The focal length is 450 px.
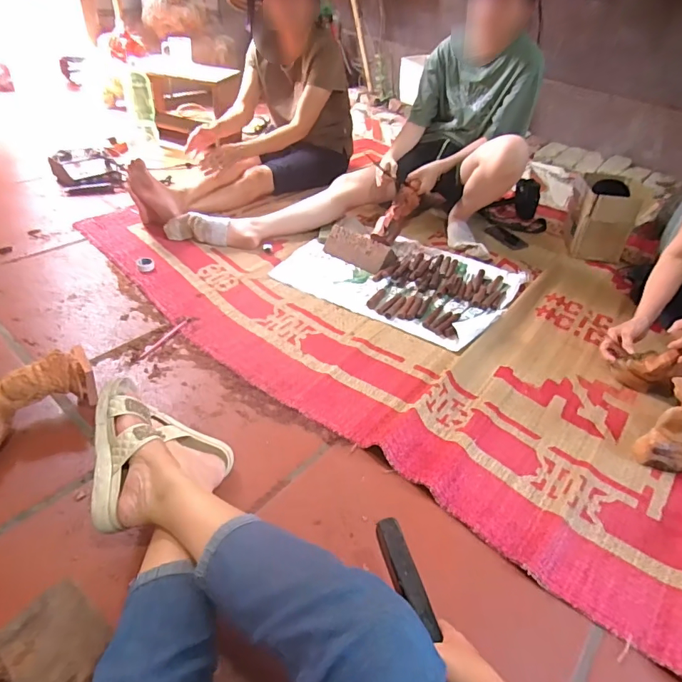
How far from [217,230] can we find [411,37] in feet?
5.880

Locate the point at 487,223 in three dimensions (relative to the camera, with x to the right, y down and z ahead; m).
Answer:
(0.552, -0.442, 1.685)

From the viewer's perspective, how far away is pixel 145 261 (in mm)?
1237

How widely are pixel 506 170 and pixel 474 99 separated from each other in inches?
14.62

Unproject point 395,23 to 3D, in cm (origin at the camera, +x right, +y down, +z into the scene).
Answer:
(28.8, -167.7, 236.1)

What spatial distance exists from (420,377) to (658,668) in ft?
2.032

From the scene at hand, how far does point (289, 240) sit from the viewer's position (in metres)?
1.447

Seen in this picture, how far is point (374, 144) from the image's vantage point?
2.310 meters

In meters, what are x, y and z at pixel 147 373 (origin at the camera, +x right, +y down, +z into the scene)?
(-0.420, 0.070, 0.971)

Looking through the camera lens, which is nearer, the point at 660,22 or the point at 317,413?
the point at 317,413

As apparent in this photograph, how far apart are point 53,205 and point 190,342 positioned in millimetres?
875

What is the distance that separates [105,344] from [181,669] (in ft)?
2.462

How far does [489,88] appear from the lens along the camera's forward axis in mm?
1411

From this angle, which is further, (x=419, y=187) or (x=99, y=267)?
(x=419, y=187)

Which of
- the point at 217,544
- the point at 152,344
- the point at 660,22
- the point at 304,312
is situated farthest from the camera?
the point at 660,22

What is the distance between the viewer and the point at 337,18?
90.66 inches

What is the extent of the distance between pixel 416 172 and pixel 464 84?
0.315m

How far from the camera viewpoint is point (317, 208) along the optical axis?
1.479m

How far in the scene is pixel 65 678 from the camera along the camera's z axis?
496 mm

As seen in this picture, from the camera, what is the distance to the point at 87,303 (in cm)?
112.6

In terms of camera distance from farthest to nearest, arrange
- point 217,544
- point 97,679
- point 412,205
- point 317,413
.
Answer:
point 412,205 > point 317,413 > point 217,544 > point 97,679

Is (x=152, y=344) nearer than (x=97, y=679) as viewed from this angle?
No

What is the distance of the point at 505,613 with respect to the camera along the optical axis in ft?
2.194
